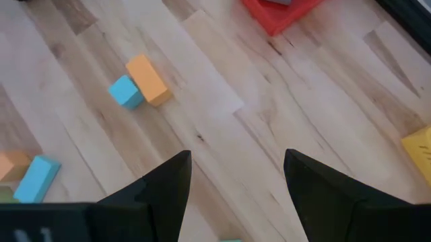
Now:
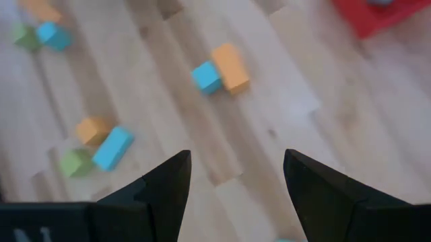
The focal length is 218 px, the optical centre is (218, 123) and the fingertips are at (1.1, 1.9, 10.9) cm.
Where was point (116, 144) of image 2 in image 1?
[40, 175]
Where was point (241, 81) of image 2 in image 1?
[161, 91]
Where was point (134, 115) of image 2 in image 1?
[57, 141]
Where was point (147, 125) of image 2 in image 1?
[72, 149]
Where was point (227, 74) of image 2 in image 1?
[145, 86]
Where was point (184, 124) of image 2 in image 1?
[112, 142]
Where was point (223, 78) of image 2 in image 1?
[142, 91]
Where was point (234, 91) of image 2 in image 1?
[157, 102]
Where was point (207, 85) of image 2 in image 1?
[126, 99]
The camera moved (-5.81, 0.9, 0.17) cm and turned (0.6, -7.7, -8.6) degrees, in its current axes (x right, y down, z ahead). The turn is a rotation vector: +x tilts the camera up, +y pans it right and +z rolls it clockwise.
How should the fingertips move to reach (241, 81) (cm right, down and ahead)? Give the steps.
Same point in image 1: (161, 91)
Lens distortion: small
With the camera's turn undone = (161, 91) rotated by (-0.6, 7.7, 8.6) degrees = (196, 88)
Shift in x = 196 - 241 = -45 px
Pixels from centre = 196 - 218 = -22 px
Depth = (focal length * move right - pixels from centre * move ahead) / shift = (218 * (-5.81) - (-22) * 0.17) / (-45) = (-1266.58 - (-3.74)) / (-45) = -1262.84 / (-45) = 28.1 cm
Right of the camera = (x - centre x) * depth / focal length = (241 - 218) * 28.1 / 218 = 3.0 cm
Down from the camera = (y - centre y) * depth / focal length = (81 - 123) * 28.1 / 218 = -5.4 cm
Offset = (right, down, depth) - fingertips = (3.0, -5.4, 28.1) - (1.1, 1.9, 10.9) = (1.9, -7.3, 17.2) cm
Between the fingers? no
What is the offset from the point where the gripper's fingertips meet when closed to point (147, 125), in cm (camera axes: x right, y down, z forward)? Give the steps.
Same point in image 1: (72, 149)
Lens distortion: small
With the camera's turn undone = (72, 149) rotated by (-0.6, 7.7, 8.6) degrees = (109, 131)
Shift in x = 109 - 147 = -38 px
Pixels from centre = 109 - 218 = -109 px
Depth = (focal length * move right - pixels from centre * move ahead) / shift = (218 * (-5.81) - (-109) * 0.17) / (-38) = (-1266.58 - (-18.53)) / (-38) = -1248.05 / (-38) = 32.8 cm
Right of the camera = (x - centre x) * depth / focal length = (147 - 218) * 32.8 / 218 = -10.7 cm
Down from the camera = (y - centre y) * depth / focal length = (125 - 123) * 32.8 / 218 = 0.3 cm
Offset = (right, down, depth) - fingertips = (-10.7, 0.3, 32.8) - (1.1, 1.9, 10.9) = (-11.8, -1.6, 21.9) cm
Between the fingers? no
